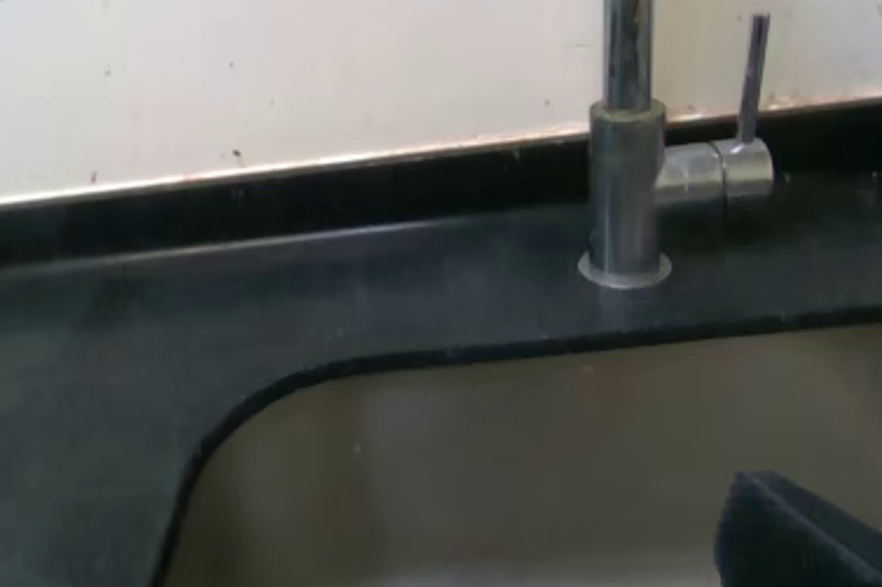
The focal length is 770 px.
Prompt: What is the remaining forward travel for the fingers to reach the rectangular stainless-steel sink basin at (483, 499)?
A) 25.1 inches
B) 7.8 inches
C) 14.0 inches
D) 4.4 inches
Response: B

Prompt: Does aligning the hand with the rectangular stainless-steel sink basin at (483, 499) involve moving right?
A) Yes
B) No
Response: A

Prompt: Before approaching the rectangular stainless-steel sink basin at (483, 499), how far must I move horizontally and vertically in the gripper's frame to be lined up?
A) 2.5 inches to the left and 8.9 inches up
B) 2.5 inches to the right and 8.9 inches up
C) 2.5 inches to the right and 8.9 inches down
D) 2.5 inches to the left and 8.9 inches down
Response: C

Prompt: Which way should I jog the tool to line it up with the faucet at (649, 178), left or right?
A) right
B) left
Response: A

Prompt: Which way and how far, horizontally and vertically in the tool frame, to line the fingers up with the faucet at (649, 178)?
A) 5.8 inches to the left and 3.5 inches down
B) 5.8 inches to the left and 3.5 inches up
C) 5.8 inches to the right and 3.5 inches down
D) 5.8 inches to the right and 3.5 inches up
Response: C

